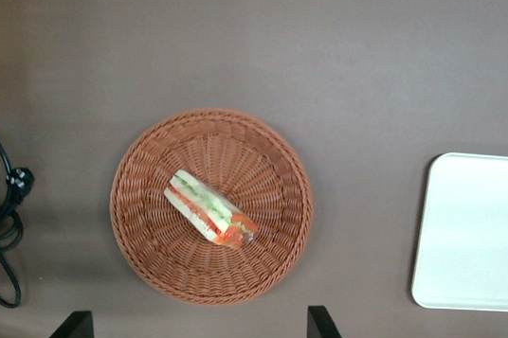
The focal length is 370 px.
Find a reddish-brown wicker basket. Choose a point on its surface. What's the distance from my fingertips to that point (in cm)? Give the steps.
Where the fingertips would meet: pixel (224, 306), depth ≈ 16.3 cm
Reddish-brown wicker basket: pixel (159, 231), depth ≈ 57.9 cm
Ahead = object depth - fingertip depth = 57.9 - 16.3 = 41.6 cm
Right of the fingertips ≈ -13.3 cm
Down from the fingertips ≈ 1.5 cm
Distance = sqrt(ahead^2 + right^2 + down^2) = sqrt(41.6^2 + (-13.3)^2 + 1.5^2) = 43.7 cm
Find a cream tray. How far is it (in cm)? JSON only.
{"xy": [486, 233], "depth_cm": 61.2}
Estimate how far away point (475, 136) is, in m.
0.588
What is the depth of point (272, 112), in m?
0.570
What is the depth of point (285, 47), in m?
0.556
